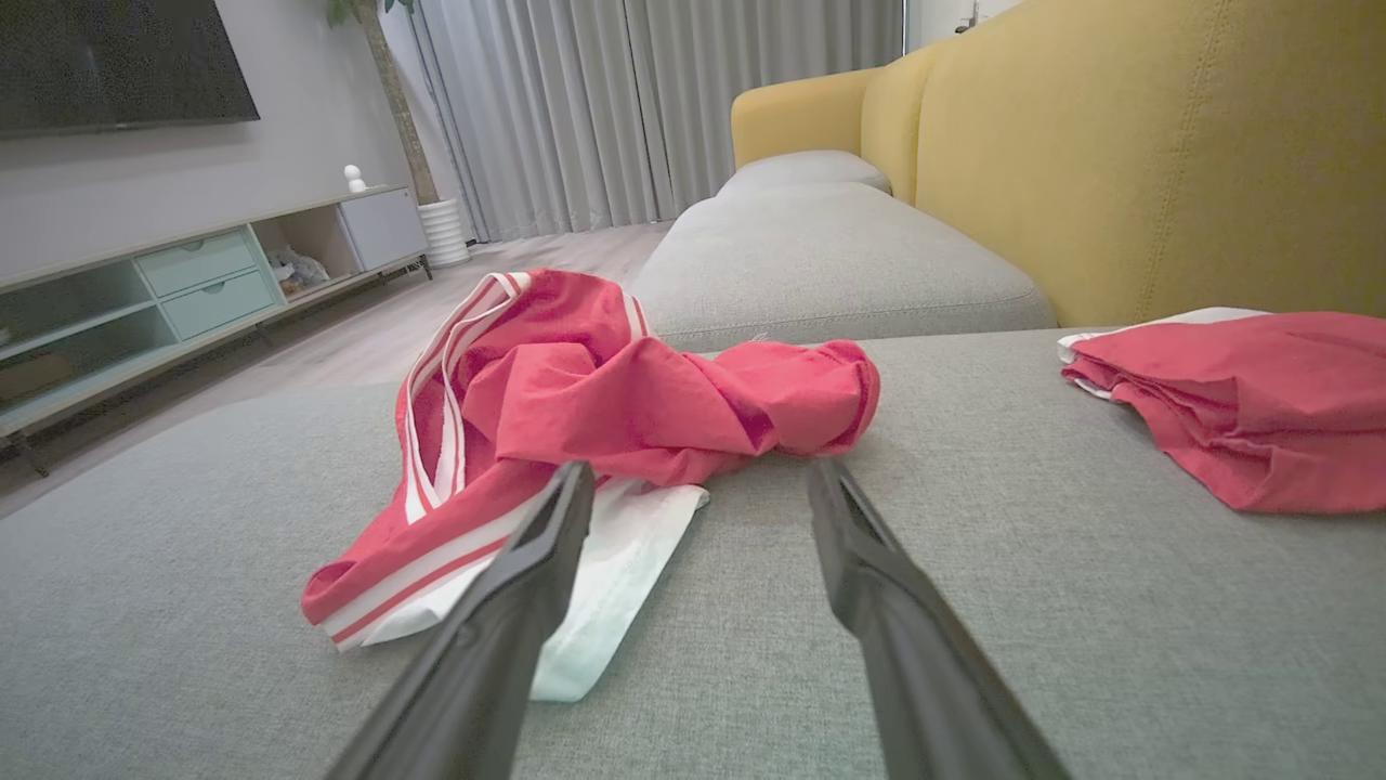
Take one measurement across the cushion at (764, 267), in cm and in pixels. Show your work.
Real size ≈ 49.1 cm
Edges: (640, 276), (989, 252)
Apparent size = √((989 - 640)² + (276 - 252)²) = 350 px
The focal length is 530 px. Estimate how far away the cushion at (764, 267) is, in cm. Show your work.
Depth = focal length · real size / apparent size = 530 · 49.1 / 350 = 74.4 cm
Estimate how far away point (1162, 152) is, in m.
0.467
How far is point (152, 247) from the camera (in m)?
1.641
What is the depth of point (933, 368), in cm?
36.1
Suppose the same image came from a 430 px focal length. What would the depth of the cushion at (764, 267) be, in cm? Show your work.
Depth = focal length · real size / apparent size = 430 · 49.1 / 350 = 60.3 cm
